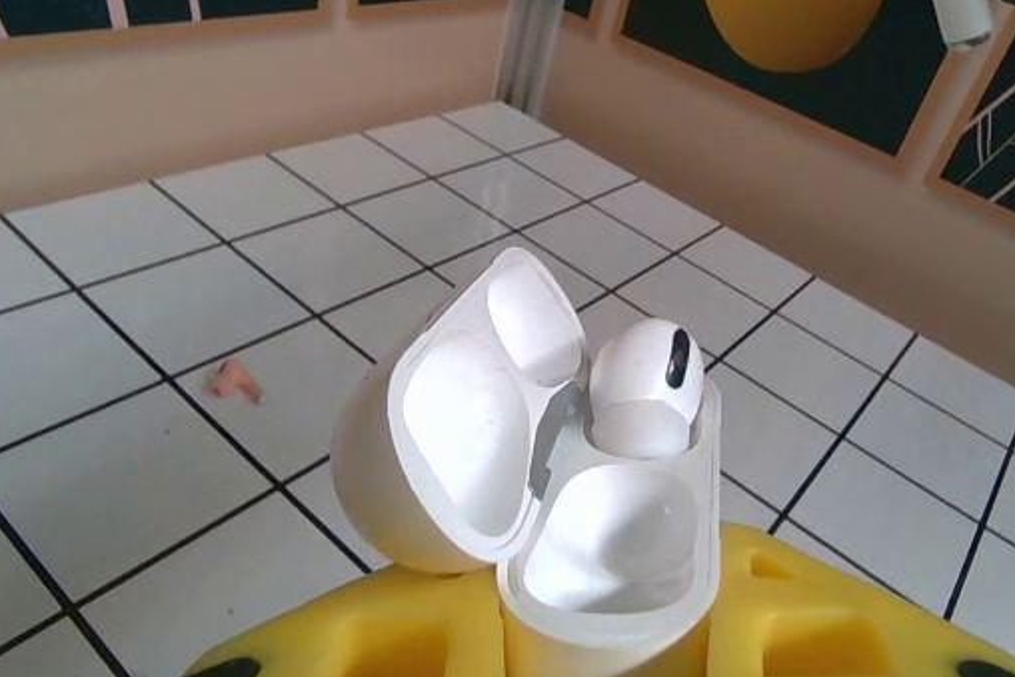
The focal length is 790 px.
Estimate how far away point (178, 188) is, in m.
0.590
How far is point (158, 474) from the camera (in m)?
0.386
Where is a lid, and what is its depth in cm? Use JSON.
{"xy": [436, 444], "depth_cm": 7.7}
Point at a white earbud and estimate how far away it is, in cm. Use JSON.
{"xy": [650, 372], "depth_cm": 10.1}
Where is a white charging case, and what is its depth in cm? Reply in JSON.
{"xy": [468, 468], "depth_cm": 7.9}
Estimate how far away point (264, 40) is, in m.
0.627
